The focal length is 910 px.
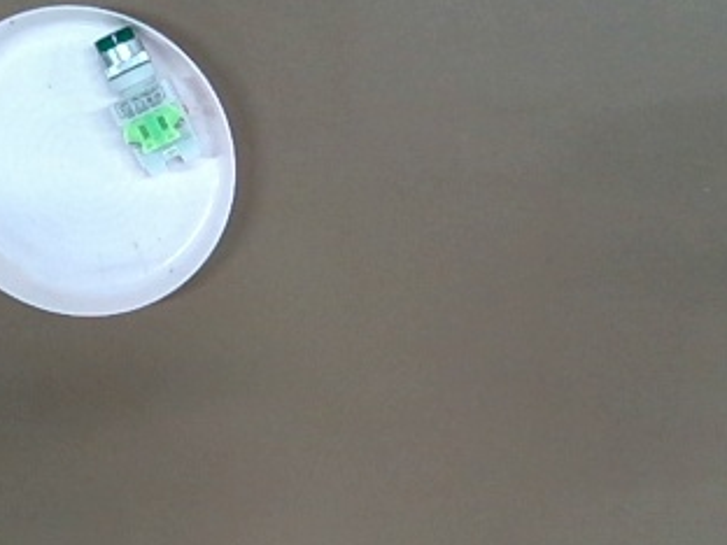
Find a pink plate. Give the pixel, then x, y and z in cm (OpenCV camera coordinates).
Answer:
[40, 189], at (-19.9, -5.1, 54.3)

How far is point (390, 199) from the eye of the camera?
0.57 meters

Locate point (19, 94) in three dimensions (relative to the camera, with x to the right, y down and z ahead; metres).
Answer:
(-0.205, -0.106, 0.526)

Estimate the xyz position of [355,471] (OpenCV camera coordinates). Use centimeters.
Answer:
(-0.7, 13.7, 61.6)

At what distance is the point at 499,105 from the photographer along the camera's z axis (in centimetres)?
55.5

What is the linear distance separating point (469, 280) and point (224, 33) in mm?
215

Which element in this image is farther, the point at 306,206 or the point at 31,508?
the point at 31,508

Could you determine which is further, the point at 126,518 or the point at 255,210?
the point at 126,518

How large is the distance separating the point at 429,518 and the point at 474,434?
0.07 metres

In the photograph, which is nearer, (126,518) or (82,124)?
(82,124)

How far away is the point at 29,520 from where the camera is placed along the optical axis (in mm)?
608

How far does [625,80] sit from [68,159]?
0.34 m

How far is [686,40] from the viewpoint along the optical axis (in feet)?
1.82

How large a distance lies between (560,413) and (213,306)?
0.24m

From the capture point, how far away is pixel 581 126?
0.56m

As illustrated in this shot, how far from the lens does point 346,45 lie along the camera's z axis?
53.8cm

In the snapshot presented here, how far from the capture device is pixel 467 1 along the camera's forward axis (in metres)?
0.54

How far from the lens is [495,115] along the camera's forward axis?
557 millimetres
